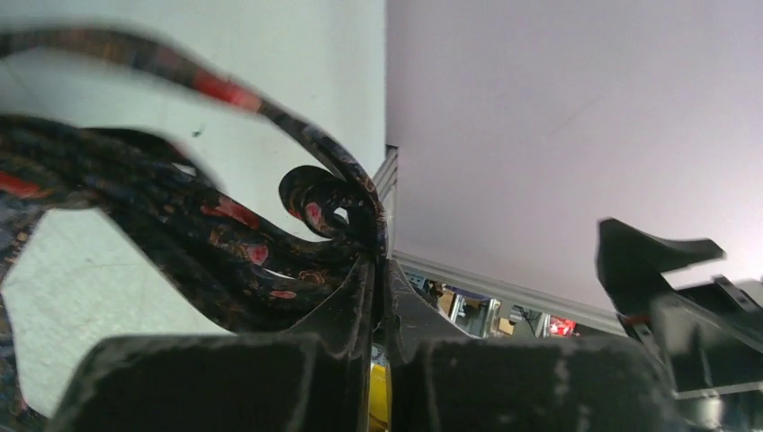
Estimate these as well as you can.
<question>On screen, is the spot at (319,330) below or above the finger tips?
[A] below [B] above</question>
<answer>[A]</answer>
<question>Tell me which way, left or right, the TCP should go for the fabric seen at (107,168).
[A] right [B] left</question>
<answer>[B]</answer>
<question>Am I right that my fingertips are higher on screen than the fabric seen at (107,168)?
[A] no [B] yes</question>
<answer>[A]</answer>
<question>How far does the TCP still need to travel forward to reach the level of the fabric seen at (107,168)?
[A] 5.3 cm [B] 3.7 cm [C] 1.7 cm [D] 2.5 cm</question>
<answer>[B]</answer>
